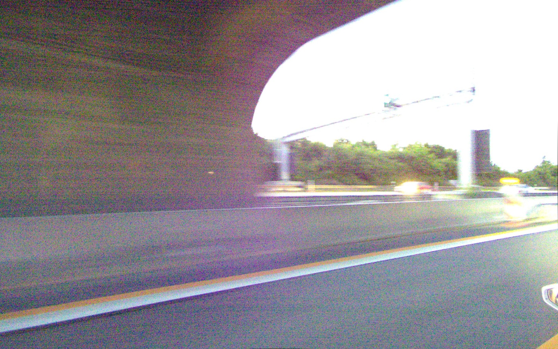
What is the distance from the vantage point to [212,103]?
298 inches

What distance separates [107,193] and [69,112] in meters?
1.84

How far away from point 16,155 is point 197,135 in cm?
366

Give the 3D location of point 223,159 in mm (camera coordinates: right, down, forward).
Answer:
(-1588, -454, 7951)

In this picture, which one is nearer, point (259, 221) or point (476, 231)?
point (259, 221)

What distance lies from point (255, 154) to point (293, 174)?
1195 inches

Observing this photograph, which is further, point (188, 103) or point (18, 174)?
point (188, 103)

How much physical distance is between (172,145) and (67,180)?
90.9 inches

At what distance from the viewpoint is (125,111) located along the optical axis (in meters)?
6.70

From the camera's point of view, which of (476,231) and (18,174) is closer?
(18,174)

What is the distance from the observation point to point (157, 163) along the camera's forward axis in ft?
23.2

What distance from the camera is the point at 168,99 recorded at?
282 inches

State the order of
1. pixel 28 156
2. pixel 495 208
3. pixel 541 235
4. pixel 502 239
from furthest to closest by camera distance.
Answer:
pixel 495 208, pixel 541 235, pixel 502 239, pixel 28 156

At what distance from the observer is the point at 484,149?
16.9 metres

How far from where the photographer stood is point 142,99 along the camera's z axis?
6.87 meters

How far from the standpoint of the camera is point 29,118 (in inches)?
231

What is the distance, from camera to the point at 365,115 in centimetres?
2388

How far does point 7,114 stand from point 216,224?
4.85 meters

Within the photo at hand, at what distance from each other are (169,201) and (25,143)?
9.89 ft

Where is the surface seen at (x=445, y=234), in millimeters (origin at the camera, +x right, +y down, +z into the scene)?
(4368, 1482, 7624)

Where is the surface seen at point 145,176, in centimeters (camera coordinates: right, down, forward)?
(-328, -1, 692)

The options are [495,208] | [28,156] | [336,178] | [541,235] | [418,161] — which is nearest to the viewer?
[28,156]

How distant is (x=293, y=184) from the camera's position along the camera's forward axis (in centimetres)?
3567
